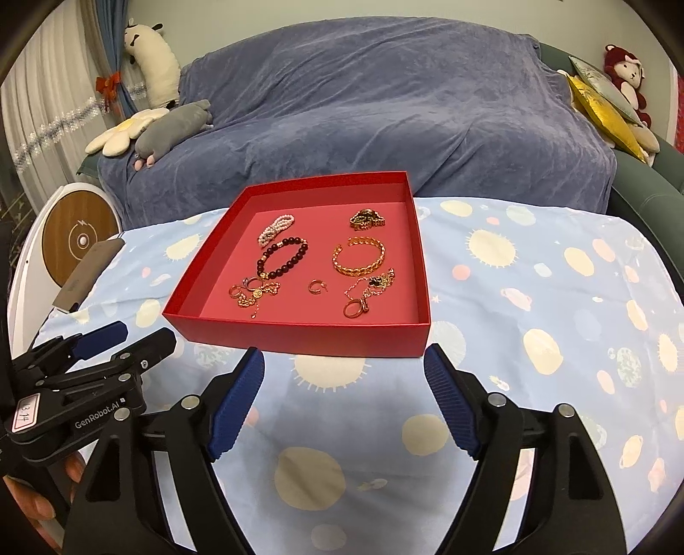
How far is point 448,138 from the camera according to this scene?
652 mm

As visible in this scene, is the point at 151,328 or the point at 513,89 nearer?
the point at 151,328

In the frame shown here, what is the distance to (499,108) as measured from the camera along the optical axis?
2.342 ft

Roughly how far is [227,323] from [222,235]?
6.36 inches

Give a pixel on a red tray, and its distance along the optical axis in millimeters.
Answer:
(299, 337), 197 millimeters

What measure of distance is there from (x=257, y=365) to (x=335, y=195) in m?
0.307

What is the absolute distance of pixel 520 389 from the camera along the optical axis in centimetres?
16.5

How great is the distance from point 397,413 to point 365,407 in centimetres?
2.5

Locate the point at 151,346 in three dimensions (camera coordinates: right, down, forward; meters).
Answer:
(-0.116, 0.042, 0.125)

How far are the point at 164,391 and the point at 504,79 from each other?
4.784 feet

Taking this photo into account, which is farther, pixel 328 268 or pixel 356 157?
pixel 356 157

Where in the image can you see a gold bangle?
[359, 258]

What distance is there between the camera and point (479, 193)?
0.701 metres

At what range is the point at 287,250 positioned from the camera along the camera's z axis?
32.2cm

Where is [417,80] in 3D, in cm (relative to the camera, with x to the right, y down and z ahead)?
(31.0, -81.6, 83.5)

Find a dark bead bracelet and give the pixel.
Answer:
(282, 258)

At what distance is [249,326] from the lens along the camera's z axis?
0.194 metres

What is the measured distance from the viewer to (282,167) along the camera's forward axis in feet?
2.501

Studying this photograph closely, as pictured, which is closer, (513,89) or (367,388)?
(367,388)

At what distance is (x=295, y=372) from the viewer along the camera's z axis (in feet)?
0.690
